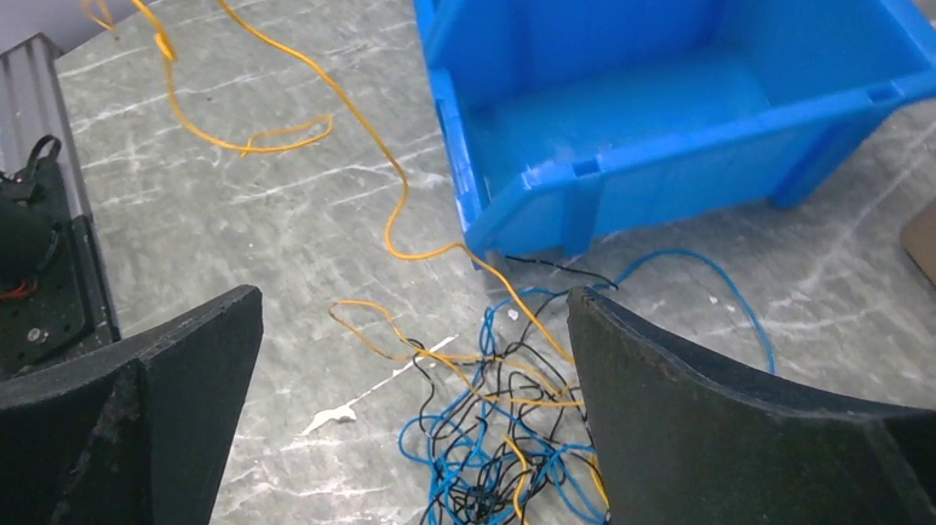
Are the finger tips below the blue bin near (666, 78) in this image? Yes
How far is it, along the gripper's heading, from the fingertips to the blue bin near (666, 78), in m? Roughly 0.254 m
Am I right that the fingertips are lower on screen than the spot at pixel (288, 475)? No
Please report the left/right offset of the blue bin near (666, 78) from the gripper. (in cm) 17.7 cm to the right
